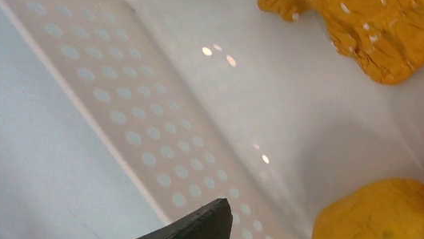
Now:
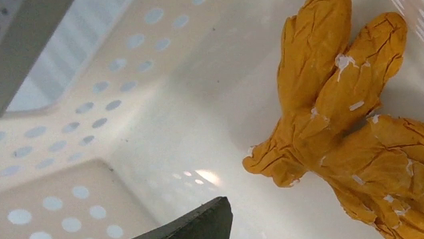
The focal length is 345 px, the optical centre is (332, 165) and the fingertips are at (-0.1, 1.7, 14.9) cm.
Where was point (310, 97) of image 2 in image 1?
out of view
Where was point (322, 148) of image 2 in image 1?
out of view
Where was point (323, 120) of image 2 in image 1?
out of view
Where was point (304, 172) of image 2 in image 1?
[304, 3]
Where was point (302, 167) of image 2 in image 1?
out of view
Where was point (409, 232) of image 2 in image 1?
[379, 57]
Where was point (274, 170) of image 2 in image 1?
[282, 3]
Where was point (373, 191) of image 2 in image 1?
[355, 19]
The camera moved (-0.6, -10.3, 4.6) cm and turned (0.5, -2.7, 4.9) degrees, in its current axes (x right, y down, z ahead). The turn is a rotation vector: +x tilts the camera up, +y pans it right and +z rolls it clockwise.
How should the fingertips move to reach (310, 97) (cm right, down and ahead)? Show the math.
Match in image 1: out of view, so can't triangulate
Estimated depth: about 15.2 cm
Right of the camera = (x - centre x) * depth / focal length = (310 - 332) * 15.2 / 345 = -1.0 cm
Down from the camera = (y - centre y) * depth / focal length = (97 - 165) * 15.2 / 345 = -3.0 cm
Offset = (right, down, depth) - fingertips = (-1.0, -3.0, 15.2) - (-0.1, 1.7, 14.9) = (-0.9, -4.7, 0.3) cm
Between the fingers? no
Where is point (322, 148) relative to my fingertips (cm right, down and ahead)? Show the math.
Match in image 1: out of view, so can't triangulate
Estimated depth: about 15.5 cm
Right of the camera = (x - centre x) * depth / focal length = (322 - 332) * 15.5 / 345 = -0.4 cm
Down from the camera = (y - centre y) * depth / focal length = (148 - 165) * 15.5 / 345 = -0.8 cm
Offset = (right, down, depth) - fingertips = (-0.4, -0.8, 15.5) - (-0.1, 1.7, 14.9) = (-0.3, -2.5, 0.6) cm
Between the fingers? no
